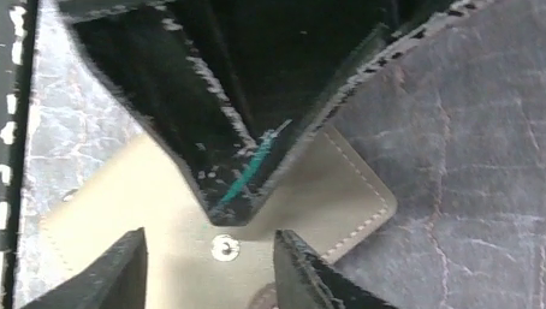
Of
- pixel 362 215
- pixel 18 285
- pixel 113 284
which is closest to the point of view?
pixel 113 284

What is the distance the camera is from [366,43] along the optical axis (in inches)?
4.05

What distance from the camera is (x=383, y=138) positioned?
186mm

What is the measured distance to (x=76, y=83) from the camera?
7.94 inches

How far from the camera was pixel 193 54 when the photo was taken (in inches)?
4.26

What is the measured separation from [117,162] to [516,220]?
0.137 meters

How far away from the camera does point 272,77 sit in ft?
0.376

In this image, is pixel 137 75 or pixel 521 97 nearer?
pixel 137 75

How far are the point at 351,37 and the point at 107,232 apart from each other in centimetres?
11.7

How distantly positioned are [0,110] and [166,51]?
12.8cm

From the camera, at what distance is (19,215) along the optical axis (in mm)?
201

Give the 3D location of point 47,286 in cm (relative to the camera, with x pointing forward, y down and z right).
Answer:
(19.7, 5.3, -9.0)

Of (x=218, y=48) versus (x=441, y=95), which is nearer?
(x=218, y=48)

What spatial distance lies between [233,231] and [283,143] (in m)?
0.057

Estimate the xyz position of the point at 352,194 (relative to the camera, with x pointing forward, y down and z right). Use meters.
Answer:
(0.170, 0.013, 0.025)

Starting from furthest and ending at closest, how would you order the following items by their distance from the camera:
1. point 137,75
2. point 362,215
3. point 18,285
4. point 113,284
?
point 18,285
point 362,215
point 137,75
point 113,284

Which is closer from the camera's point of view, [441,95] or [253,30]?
[253,30]

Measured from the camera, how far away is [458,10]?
0.085 m

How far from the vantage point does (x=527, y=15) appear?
183 millimetres

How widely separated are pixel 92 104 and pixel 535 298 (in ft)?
0.564

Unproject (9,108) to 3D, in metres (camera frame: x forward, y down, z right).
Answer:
(0.205, -0.019, -0.109)

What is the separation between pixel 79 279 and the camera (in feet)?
0.324

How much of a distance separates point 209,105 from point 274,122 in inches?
0.62
